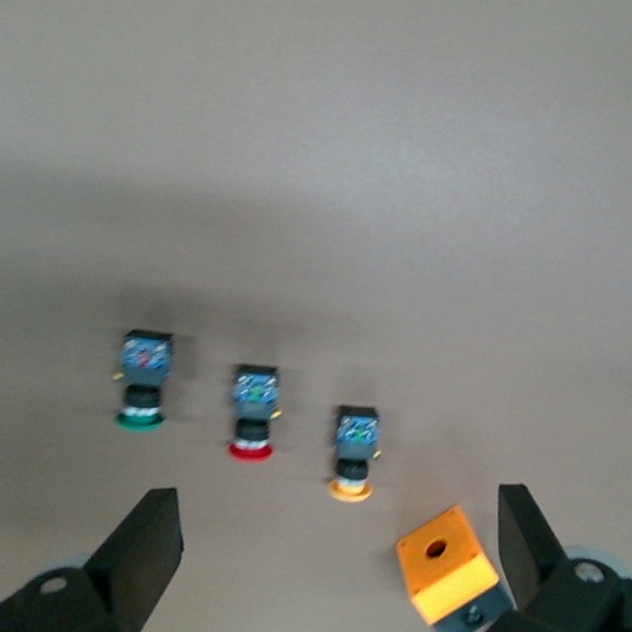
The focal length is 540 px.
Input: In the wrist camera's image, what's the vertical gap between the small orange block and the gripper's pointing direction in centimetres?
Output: 20.3cm down
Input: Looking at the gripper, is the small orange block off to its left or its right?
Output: right
